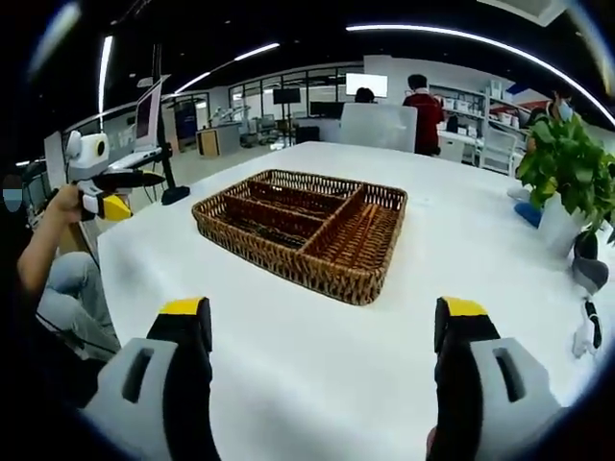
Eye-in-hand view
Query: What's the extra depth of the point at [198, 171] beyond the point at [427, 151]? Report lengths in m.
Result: 1.51 m
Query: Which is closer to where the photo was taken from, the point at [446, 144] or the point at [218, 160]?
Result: the point at [446, 144]
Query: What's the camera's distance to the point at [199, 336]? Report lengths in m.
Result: 0.07 m
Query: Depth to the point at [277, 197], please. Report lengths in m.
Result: 0.44 m
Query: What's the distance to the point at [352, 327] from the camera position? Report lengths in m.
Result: 0.19 m
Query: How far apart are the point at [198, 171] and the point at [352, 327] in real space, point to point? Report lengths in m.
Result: 4.09 m
